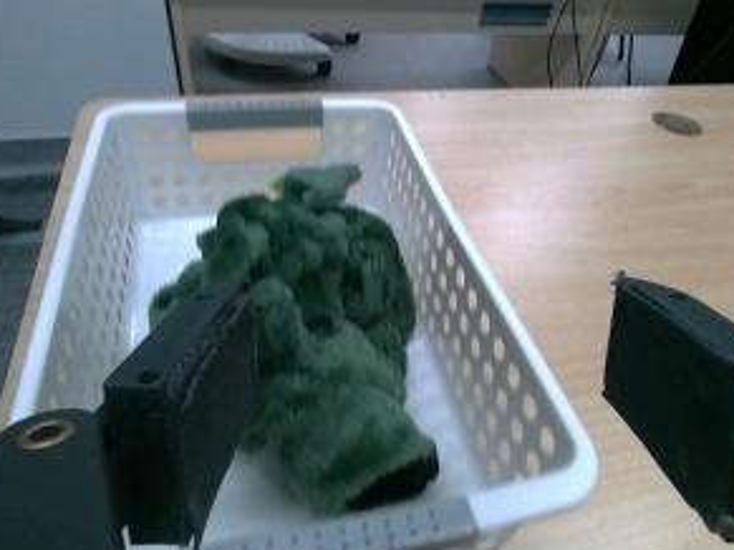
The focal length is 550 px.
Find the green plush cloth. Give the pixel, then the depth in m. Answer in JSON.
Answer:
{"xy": [329, 321], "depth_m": 0.241}

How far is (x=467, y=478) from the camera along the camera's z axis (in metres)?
0.238

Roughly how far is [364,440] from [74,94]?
144.2cm

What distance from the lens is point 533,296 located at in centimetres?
33.4

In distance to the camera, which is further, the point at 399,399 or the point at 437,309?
the point at 437,309

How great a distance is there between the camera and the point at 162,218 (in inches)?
13.77

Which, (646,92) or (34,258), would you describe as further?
(34,258)

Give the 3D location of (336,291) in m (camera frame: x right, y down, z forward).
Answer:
(-0.013, 0.007, 0.244)

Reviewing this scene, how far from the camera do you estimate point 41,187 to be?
132.9cm

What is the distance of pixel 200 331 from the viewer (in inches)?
3.15

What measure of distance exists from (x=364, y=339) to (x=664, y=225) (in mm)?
287

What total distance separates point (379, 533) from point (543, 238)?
27.7 cm

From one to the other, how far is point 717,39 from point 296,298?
4.908 ft

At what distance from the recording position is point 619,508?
0.236 meters

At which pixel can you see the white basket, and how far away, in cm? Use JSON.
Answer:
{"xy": [498, 409], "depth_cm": 22.0}

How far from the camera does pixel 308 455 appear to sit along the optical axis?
0.192 m

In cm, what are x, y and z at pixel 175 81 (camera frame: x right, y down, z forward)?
(-47.8, -48.2, 137.9)

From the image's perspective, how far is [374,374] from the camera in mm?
215

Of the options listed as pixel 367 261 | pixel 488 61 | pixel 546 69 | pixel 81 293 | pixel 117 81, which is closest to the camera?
pixel 81 293
